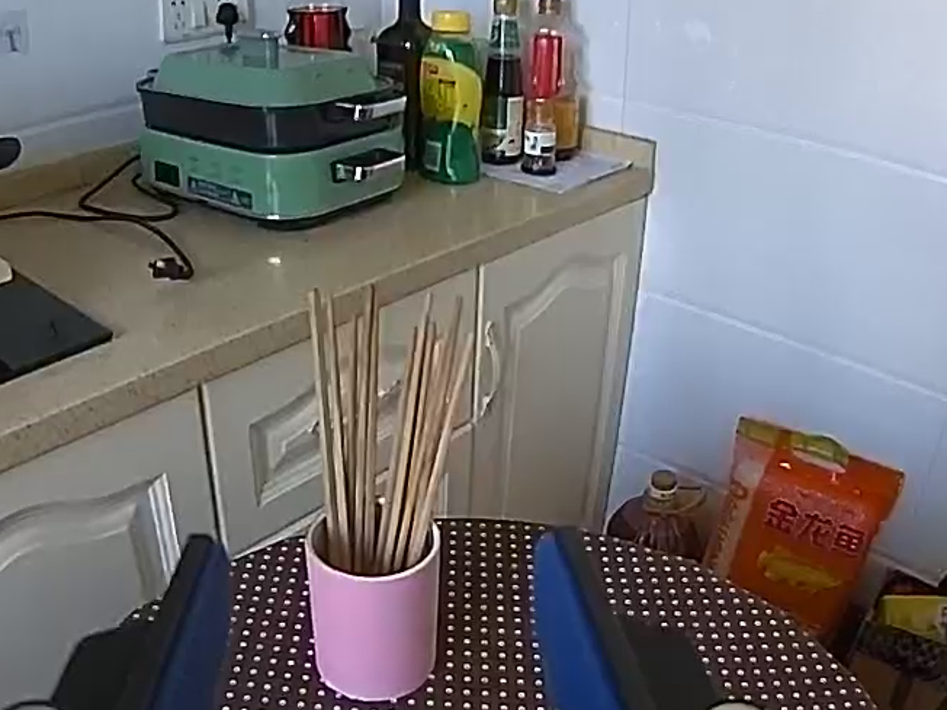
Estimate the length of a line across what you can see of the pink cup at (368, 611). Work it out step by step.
Actual span ~ 7.9 cm
Opposite edges: (311, 611), (436, 611)
Apparent span = 436 - 311 = 125 px
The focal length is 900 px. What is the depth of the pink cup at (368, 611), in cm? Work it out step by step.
Depth = focal length * actual span / apparent span = 900 * 7.9 / 125 = 56.9 cm
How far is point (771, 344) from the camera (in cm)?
130.3
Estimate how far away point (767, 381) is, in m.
1.324
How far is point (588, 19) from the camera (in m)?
1.363
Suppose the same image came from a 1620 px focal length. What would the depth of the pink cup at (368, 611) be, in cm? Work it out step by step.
Depth = focal length * actual span / apparent span = 1620 * 7.9 / 125 = 102.4 cm
